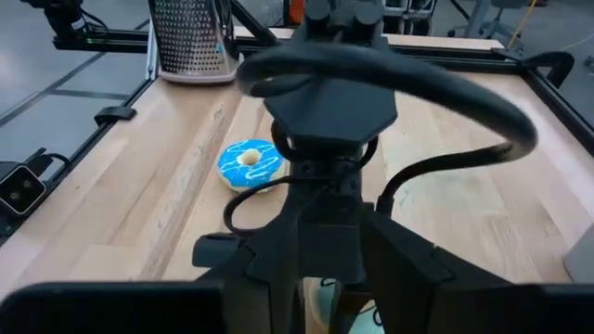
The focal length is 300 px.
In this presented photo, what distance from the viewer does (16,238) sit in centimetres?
32.2

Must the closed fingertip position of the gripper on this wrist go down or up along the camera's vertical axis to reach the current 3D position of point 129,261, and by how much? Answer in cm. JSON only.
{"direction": "down", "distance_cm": 7.4}

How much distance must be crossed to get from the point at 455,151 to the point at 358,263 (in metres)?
0.35

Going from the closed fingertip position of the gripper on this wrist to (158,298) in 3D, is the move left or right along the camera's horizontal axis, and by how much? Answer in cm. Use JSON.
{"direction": "left", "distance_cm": 2.7}

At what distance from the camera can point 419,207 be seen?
0.36 metres

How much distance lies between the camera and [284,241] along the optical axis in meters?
0.08

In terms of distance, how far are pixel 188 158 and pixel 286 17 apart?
2.30 metres

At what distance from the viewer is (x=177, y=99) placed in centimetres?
52.2

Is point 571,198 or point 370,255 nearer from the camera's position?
point 370,255

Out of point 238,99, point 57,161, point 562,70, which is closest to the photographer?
point 57,161

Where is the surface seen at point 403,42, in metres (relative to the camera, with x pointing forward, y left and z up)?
(0.677, -0.234, 0.287)

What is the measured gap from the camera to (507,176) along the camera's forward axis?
1.293ft

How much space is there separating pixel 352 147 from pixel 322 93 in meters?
0.03

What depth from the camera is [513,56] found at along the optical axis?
60.4 centimetres

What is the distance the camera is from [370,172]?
398 mm

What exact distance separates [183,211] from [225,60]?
30.5cm

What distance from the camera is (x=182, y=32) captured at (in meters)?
0.50

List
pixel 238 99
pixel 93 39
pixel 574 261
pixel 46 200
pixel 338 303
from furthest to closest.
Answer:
pixel 93 39
pixel 238 99
pixel 46 200
pixel 574 261
pixel 338 303

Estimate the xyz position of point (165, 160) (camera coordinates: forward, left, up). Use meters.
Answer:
(0.413, 0.183, 0.014)

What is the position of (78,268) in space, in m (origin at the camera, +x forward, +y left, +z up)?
(0.299, 0.220, -0.098)

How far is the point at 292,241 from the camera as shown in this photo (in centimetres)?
8.7

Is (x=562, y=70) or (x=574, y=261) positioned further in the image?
(x=562, y=70)

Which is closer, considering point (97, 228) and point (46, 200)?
point (97, 228)

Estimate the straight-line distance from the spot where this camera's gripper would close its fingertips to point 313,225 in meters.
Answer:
0.04

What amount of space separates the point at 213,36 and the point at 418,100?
365 millimetres

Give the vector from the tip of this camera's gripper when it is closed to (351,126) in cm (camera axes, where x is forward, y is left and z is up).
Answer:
(2.4, -1.2, 3.8)

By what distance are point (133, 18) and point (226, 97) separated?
2934mm
